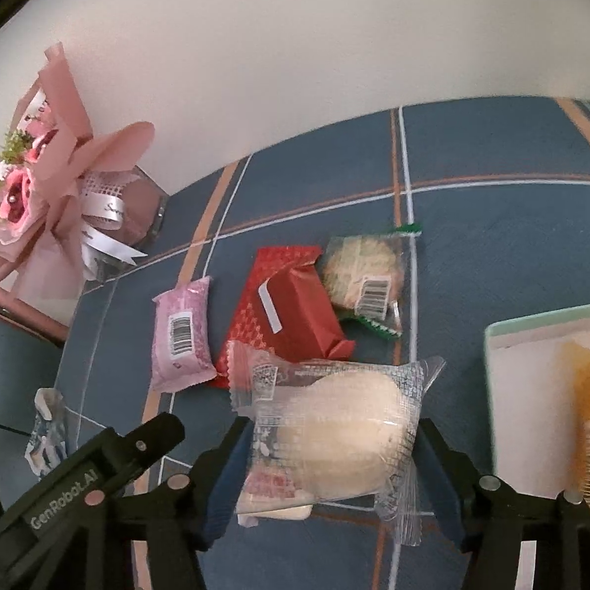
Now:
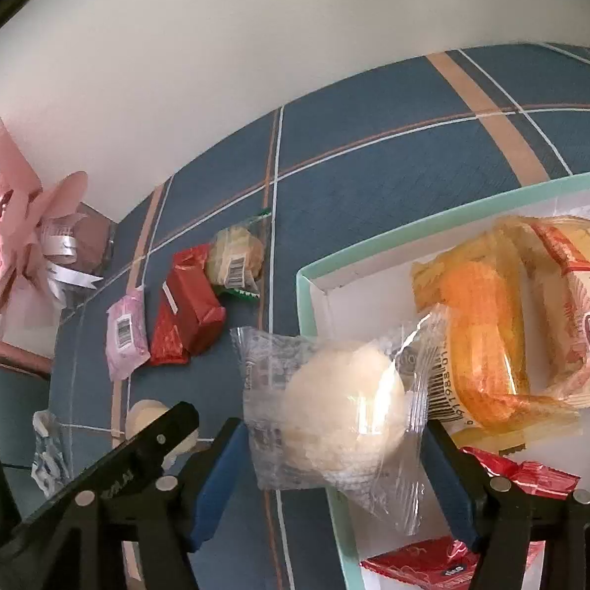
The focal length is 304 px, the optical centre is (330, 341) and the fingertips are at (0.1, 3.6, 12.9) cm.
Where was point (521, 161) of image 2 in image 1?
out of view
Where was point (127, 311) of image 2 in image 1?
[187, 307]
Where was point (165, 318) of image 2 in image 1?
[251, 333]
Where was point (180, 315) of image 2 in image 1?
[287, 337]
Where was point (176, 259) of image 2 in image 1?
[263, 255]
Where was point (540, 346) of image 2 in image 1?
out of view
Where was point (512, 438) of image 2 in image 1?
out of view
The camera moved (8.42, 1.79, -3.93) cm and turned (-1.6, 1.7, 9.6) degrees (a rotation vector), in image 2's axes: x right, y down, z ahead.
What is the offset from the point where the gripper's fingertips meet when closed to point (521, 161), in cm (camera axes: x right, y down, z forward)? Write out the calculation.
Match in image 1: out of view, so can't triangulate
Depth by eye ≈ 15.6 cm
Right of the camera ≈ 13.7 cm
Down from the camera ≈ -12.8 cm
From the fingertips = (right, down, depth) − fingertips = (13.7, -12.8, 15.6) − (0.1, 3.6, 12.9) = (13.6, -16.4, 2.7) cm
Between the fingers? no
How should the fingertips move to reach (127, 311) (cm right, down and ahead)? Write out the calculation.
Match in image 1: (187, 307)
Lens distortion: too large to triangulate
Depth by eye ≈ 26.4 cm
Right of the camera ≈ -21.1 cm
Down from the camera ≈ -3.2 cm
From the fingertips = (right, down, depth) − fingertips = (-21.1, -3.2, 26.4) − (0.1, 3.6, 12.9) = (-21.2, -6.8, 13.5) cm
Between the fingers? no
